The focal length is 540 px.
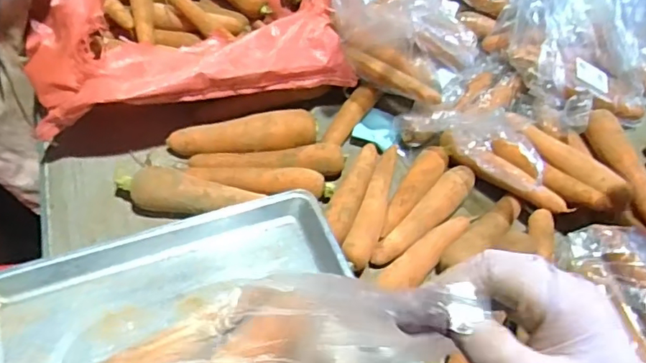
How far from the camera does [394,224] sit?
708mm

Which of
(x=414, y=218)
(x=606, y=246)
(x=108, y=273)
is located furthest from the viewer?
(x=414, y=218)

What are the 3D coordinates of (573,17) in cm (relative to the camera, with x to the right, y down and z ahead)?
(40.3, -26.4, 87.6)

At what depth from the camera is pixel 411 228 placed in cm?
70.5

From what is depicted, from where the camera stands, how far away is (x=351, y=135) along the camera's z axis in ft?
2.695

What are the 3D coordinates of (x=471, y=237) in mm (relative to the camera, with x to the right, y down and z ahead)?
(188, 71, 691)

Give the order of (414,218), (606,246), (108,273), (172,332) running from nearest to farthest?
1. (172,332)
2. (108,273)
3. (606,246)
4. (414,218)

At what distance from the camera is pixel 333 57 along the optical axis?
0.808 metres

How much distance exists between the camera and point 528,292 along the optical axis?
0.234 metres

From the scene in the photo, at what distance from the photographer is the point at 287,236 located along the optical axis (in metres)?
0.562

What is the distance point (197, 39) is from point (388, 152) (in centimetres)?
37.4

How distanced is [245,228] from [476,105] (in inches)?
18.34

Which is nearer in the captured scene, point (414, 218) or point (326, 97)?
point (414, 218)

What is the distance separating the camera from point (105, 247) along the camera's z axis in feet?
1.768

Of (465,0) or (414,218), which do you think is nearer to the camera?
(414,218)

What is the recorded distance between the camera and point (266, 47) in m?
0.776

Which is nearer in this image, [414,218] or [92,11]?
[414,218]

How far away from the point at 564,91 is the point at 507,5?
0.581 ft

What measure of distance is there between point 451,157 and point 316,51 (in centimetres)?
24.8

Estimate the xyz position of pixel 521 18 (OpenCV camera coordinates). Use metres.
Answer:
(0.312, -0.256, 0.854)

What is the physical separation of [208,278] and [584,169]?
51.3 cm

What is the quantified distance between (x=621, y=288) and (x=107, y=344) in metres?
0.525

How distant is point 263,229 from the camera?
566 millimetres
